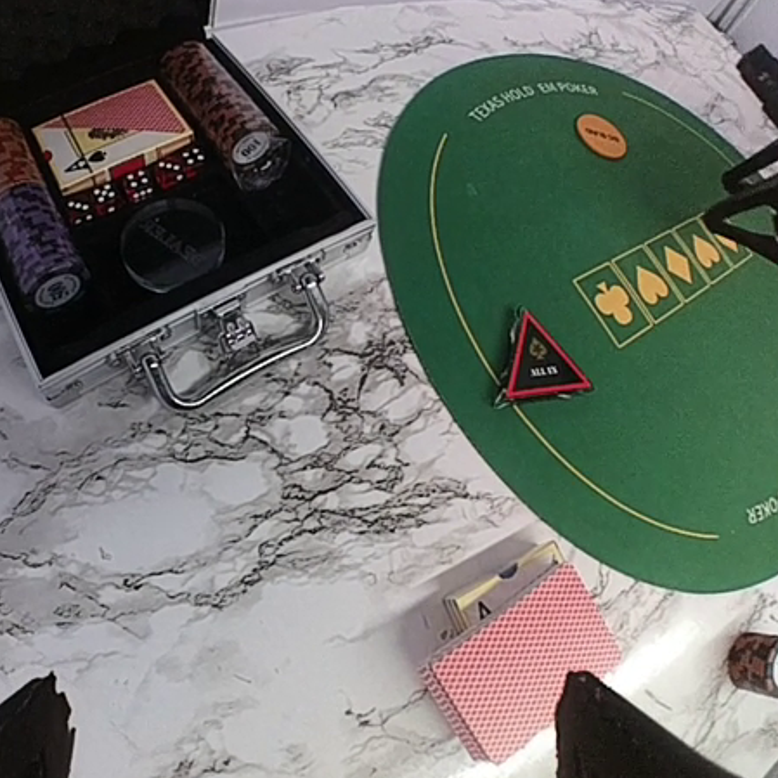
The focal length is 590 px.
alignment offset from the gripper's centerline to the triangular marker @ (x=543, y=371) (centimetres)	right by 13.9, then down by 2.6
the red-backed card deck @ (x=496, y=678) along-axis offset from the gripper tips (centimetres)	10.9
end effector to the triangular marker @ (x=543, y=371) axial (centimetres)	24.4
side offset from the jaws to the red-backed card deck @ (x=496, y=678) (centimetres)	right by 8.8
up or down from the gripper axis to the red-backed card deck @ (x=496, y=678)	down
